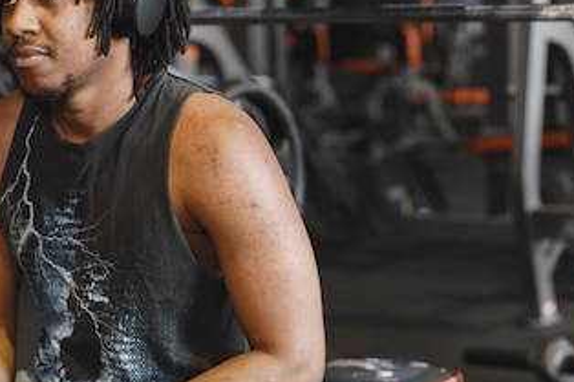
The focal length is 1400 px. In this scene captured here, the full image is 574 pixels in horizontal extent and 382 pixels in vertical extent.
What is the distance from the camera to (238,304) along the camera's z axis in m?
1.39

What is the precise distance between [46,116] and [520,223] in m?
2.40

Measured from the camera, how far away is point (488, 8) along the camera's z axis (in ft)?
6.17

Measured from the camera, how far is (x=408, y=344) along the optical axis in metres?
3.63

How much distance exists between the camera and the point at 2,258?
1.56m

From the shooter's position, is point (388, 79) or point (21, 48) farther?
point (388, 79)

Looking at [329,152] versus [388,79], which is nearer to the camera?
[329,152]

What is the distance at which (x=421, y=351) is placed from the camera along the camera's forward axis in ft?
11.7

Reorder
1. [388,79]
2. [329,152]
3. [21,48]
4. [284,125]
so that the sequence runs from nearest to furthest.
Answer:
[21,48]
[284,125]
[329,152]
[388,79]

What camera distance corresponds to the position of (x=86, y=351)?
1471 millimetres

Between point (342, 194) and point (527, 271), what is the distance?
4.01 feet

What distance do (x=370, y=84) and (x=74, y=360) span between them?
254 inches

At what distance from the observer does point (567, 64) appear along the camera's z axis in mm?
3790

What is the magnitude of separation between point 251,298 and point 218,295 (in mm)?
93

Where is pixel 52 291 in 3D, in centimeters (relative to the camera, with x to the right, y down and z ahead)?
(-25, 11, 149)

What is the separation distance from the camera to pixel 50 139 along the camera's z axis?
1.49m

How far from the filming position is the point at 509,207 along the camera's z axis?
196 inches

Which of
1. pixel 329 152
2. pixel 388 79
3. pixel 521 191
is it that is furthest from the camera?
pixel 388 79

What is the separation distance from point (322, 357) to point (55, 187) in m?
0.33

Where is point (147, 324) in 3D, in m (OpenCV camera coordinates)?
(-0.14, 0.14, 1.44)

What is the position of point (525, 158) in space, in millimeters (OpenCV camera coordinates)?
(620, -85, 3693)

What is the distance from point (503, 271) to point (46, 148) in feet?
10.9

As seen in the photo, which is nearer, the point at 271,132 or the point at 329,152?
the point at 271,132
